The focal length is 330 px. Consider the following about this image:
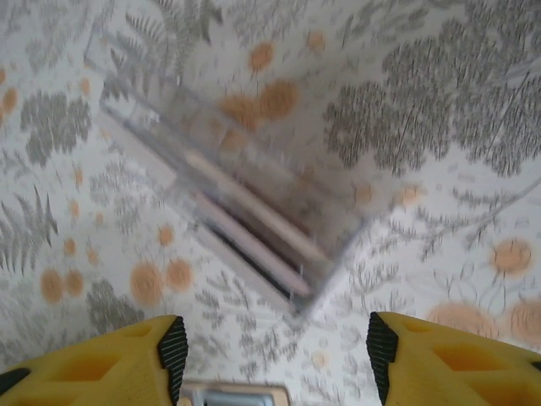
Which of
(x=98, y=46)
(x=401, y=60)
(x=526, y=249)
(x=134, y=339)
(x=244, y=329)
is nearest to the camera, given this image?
(x=134, y=339)

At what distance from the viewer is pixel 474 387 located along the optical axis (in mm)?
57

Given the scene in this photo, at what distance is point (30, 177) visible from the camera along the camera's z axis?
39.1cm

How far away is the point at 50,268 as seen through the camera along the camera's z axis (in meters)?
0.375

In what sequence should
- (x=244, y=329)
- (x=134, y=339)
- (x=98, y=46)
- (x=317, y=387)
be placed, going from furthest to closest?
(x=98, y=46) → (x=244, y=329) → (x=317, y=387) → (x=134, y=339)

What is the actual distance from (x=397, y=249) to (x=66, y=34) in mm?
408

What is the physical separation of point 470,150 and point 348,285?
11.7 cm

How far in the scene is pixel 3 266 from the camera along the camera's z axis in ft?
1.361

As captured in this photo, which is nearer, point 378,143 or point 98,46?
point 378,143

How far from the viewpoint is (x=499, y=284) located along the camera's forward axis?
0.194 m

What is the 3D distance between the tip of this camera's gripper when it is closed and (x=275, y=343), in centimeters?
17.8

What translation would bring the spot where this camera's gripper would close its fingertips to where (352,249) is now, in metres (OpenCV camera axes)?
(0.054, -0.003, 0.138)

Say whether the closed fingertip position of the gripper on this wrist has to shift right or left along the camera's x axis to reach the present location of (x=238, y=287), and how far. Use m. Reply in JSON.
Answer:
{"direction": "left", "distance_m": 0.029}

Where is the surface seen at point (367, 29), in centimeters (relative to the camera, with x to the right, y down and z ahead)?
(6.5, -12.0, 22.6)

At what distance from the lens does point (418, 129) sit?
0.213m

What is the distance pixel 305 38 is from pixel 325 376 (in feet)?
0.819

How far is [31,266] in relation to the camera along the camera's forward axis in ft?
1.278

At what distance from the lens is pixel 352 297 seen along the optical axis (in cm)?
23.0

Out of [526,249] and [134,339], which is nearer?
[134,339]

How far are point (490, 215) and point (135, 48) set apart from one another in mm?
331

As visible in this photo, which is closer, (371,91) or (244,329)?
(371,91)

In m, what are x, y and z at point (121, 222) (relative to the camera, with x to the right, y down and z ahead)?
(-0.150, 0.019, 0.326)

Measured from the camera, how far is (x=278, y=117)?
0.835 ft

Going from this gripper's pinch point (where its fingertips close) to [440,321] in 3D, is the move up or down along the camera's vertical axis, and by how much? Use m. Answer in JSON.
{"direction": "down", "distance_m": 0.040}

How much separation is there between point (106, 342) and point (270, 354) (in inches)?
8.15

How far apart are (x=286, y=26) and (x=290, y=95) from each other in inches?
2.10

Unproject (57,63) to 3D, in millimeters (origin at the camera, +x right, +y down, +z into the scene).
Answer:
(-245, -157, 369)
